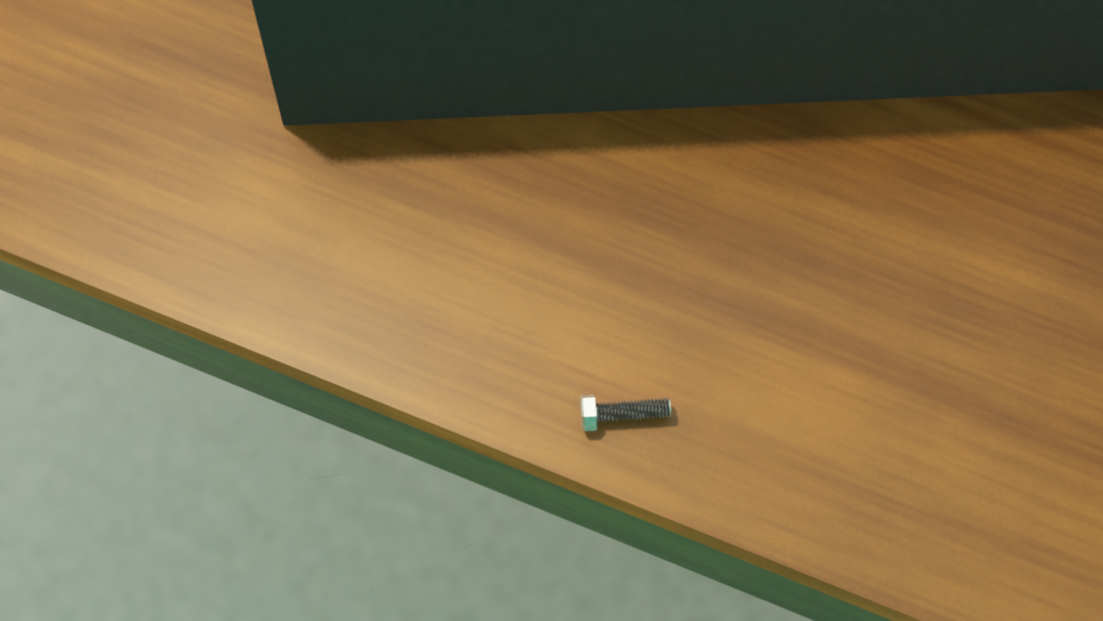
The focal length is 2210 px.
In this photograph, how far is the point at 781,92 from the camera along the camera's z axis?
21.49 inches

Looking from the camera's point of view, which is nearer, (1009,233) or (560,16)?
(560,16)

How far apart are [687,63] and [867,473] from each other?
106mm

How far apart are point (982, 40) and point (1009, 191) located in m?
0.041

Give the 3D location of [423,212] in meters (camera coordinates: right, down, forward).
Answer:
(-0.031, -0.024, 0.541)

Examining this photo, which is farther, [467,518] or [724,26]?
[467,518]

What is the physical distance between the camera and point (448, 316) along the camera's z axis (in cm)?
53.1

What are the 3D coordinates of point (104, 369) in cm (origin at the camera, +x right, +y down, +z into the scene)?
(-23.6, 3.1, 117.1)

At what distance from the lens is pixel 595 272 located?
0.536 metres

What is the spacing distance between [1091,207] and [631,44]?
0.122m

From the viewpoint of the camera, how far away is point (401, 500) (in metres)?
1.144

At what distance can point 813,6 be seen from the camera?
1.660 feet

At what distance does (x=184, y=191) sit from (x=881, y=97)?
17.4 centimetres

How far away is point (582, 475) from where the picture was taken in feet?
1.696

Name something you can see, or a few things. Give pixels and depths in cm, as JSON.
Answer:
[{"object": "bolt", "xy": [620, 410], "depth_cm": 51.7}]

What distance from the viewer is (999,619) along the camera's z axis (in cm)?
50.4

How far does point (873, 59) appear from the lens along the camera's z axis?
1.745 ft

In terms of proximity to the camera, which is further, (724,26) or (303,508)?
(303,508)
